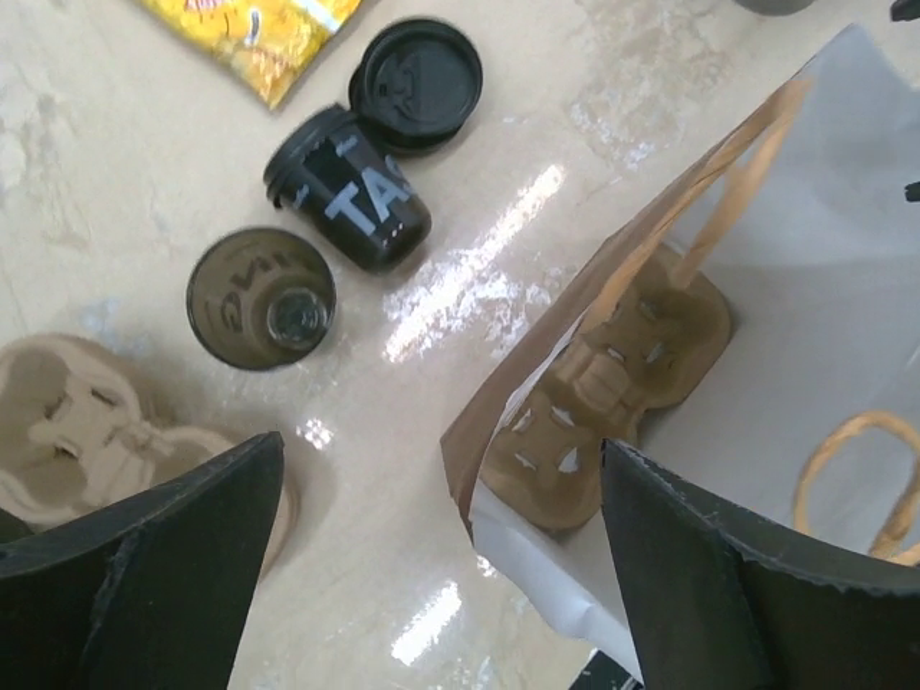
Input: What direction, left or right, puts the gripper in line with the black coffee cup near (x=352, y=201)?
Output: left
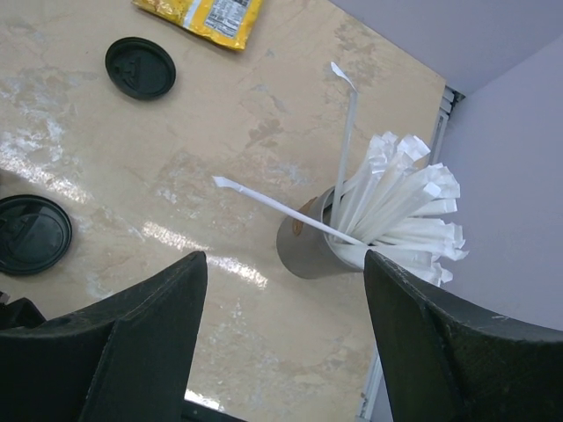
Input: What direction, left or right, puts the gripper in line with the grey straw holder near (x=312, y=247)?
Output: right
